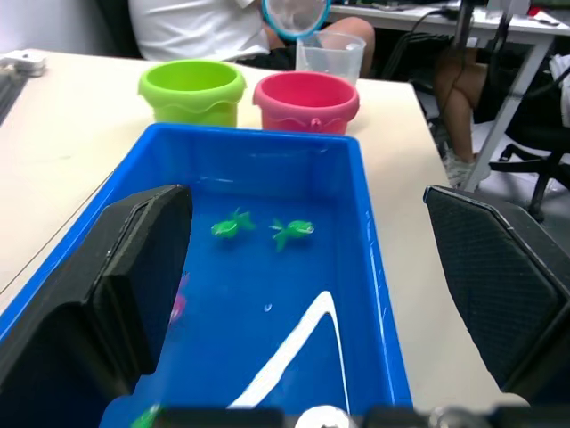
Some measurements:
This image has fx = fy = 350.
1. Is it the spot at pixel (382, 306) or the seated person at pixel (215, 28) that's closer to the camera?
Should be the spot at pixel (382, 306).
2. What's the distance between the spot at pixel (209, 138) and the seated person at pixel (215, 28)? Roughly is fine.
Looks like 70 cm.
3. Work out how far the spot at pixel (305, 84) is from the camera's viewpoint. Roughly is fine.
44 cm.
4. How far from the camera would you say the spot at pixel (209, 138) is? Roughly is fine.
Close to 32 cm.
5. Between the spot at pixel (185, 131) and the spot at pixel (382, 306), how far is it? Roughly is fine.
~23 cm
